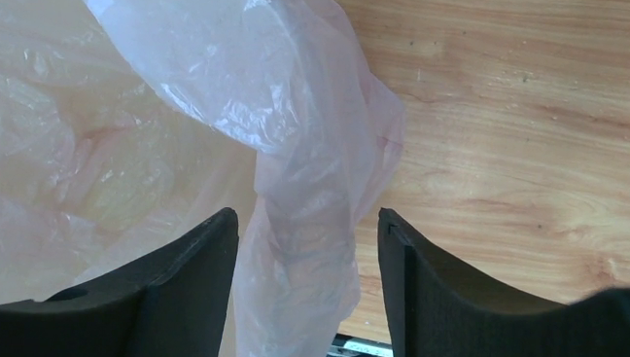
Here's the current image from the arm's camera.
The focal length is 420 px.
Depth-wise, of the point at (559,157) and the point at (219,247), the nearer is the point at (219,247).
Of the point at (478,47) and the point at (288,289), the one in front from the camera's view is the point at (288,289).
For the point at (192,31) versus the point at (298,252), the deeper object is the point at (298,252).
